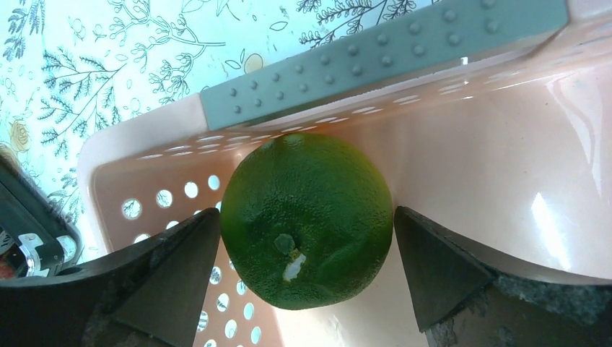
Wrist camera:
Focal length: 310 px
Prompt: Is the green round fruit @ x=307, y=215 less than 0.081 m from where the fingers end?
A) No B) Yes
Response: B) Yes

